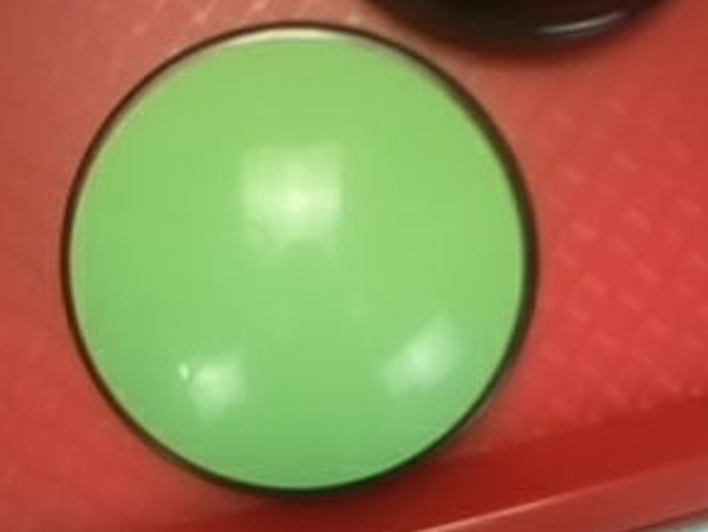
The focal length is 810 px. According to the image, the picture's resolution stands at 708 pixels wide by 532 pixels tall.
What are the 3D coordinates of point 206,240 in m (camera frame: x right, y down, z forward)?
(-0.023, -0.004, 0.126)

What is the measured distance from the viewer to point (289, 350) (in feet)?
0.414

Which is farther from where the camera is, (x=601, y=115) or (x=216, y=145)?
(x=601, y=115)

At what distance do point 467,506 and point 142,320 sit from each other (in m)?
0.069

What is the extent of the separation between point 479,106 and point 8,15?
0.091m

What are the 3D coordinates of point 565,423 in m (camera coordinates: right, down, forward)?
(0.043, 0.032, 0.161)

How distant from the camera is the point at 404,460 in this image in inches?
5.12

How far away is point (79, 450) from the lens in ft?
0.521

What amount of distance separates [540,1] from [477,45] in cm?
1.8

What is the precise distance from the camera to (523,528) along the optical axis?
147mm

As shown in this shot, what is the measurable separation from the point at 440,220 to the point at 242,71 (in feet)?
0.125

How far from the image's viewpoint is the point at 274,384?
0.127m

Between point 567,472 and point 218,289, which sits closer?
point 218,289

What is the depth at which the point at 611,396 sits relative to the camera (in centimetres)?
16.1

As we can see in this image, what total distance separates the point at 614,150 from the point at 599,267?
0.024 metres

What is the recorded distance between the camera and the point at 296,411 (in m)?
0.127

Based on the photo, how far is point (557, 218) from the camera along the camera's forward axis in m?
0.161

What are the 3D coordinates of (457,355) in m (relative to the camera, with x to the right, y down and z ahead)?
(0.016, 0.014, 0.128)

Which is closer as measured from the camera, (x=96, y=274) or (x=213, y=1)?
(x=96, y=274)

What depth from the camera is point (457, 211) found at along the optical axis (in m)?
0.127
